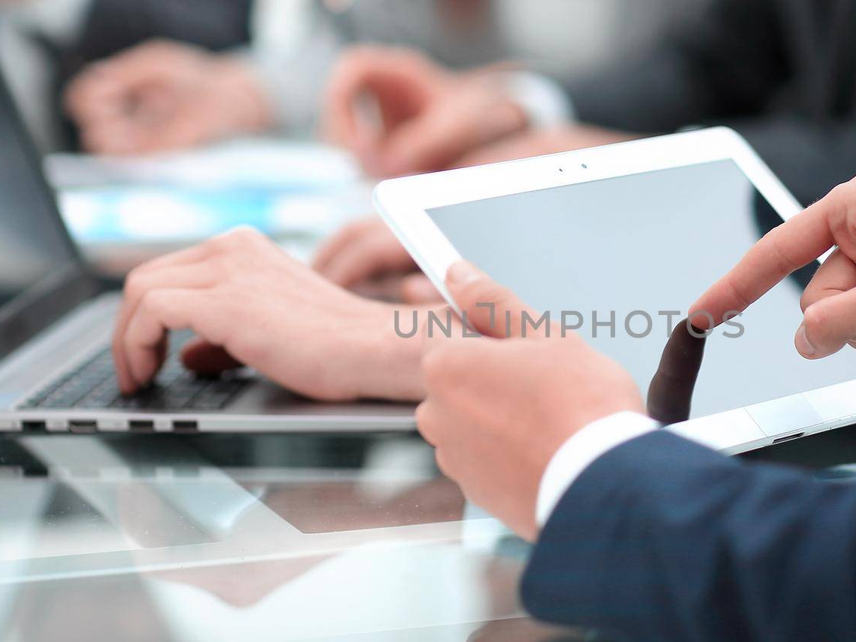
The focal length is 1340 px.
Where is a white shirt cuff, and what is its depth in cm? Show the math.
Pixel: (586, 455)
Opposite edges: (536, 512), (636, 412)
Span in pixels = sqrt((636 - 536)^2 + (512 - 412)^2) = 141 px
Real span: about 5.6 cm
Distance from the camera = focal length * real span / span in pixels = 1340 * 5.6 / 141 = 53.2 cm
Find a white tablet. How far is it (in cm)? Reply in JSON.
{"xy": [648, 274], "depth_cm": 68.5}
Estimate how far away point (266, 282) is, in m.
0.786
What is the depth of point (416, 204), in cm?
66.3
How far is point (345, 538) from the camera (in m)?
0.649
